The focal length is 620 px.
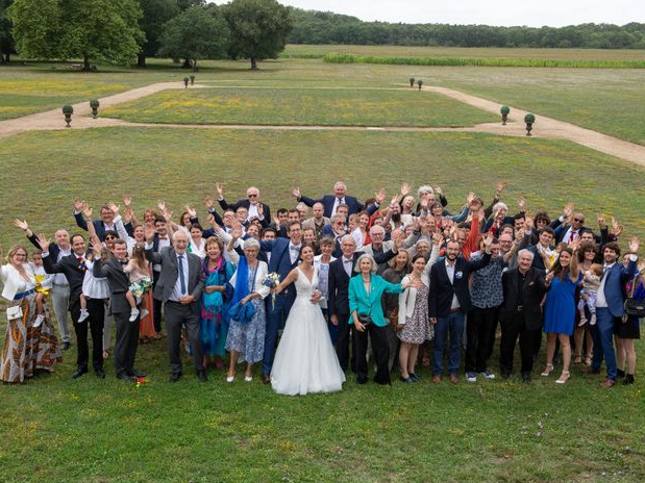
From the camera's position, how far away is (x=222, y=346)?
874cm

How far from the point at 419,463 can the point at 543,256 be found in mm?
3976

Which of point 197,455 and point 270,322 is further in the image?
point 270,322

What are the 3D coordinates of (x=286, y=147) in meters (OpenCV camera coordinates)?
(-1.67, -4.32, 28.43)

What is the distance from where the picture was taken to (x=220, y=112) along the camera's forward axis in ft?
125

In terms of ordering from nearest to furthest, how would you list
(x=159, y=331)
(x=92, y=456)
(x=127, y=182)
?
(x=92, y=456), (x=159, y=331), (x=127, y=182)

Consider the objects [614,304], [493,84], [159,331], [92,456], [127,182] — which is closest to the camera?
[92,456]

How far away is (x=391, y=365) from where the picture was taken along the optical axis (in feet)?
28.9

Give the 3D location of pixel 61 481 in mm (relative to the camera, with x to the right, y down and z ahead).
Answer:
(-2591, 2388, 6178)

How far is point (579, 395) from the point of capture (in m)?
8.15

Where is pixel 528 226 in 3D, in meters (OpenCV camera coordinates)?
(3.32, -0.24, 10.00)

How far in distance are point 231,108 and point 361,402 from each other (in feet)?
113

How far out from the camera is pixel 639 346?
382 inches

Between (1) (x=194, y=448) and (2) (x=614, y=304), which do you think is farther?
(2) (x=614, y=304)

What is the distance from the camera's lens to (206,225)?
16497 millimetres

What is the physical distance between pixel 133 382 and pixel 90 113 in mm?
31480

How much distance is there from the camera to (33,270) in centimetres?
852

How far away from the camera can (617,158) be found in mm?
26176

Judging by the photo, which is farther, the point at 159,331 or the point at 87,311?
the point at 159,331

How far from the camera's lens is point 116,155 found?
2544cm

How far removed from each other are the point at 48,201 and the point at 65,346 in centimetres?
1028

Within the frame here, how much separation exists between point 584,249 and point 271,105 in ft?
116

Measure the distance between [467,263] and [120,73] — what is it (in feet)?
235
